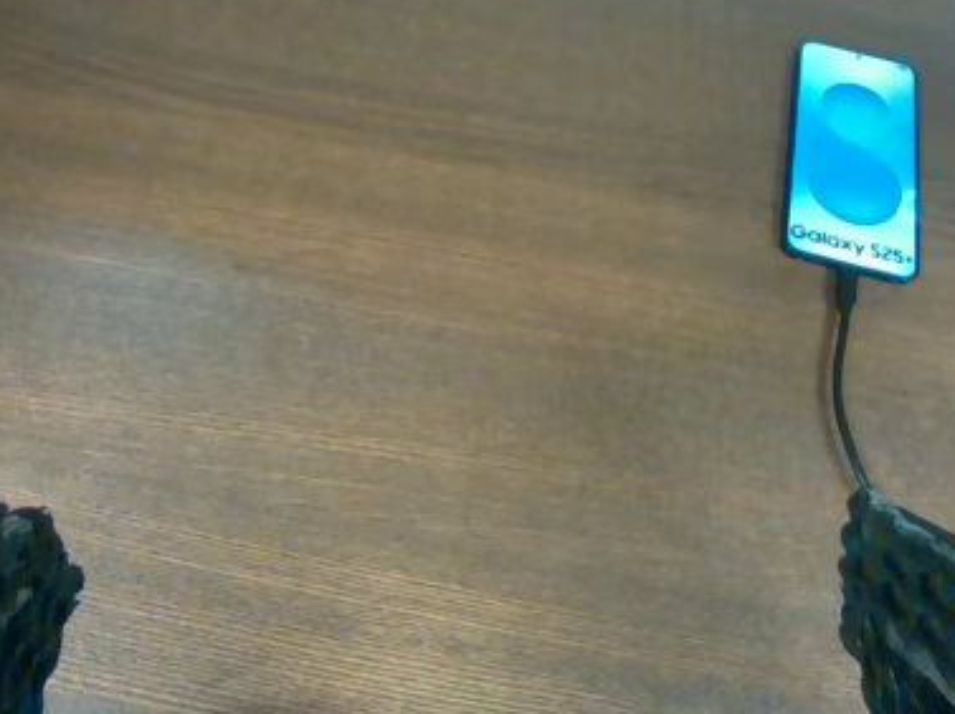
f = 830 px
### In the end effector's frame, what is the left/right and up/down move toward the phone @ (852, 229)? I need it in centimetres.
21.7 centimetres right, 11.4 centimetres down

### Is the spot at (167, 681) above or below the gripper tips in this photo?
Below

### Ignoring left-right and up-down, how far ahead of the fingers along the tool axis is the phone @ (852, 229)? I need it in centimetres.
Around 34.8 centimetres

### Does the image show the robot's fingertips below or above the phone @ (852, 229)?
Below

